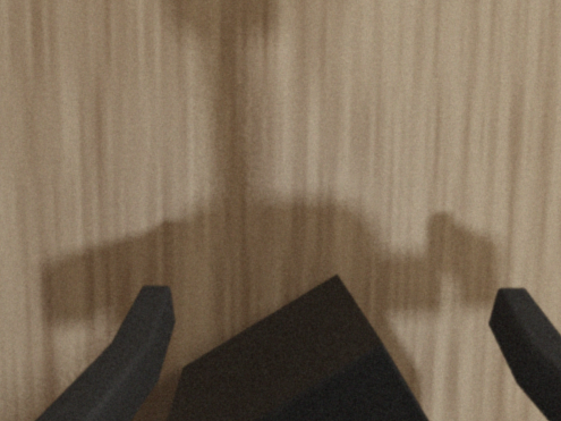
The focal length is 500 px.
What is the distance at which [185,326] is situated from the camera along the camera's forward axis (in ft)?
0.52

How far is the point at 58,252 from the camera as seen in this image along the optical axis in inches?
6.00

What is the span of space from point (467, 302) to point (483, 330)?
1.1 cm

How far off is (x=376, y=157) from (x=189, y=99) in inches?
2.35

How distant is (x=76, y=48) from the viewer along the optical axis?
0.475ft

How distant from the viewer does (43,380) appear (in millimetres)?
157

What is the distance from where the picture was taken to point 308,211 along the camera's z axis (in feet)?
0.51

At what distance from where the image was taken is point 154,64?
0.481ft

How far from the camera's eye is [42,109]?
5.77 inches

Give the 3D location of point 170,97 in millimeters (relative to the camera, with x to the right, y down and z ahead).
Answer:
(-33, -34, 148)

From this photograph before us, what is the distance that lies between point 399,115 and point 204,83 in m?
0.06

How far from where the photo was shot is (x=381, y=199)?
0.16 meters

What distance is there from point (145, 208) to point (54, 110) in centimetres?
3.9

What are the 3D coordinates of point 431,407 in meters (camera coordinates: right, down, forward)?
(0.050, 0.065, 0.166)
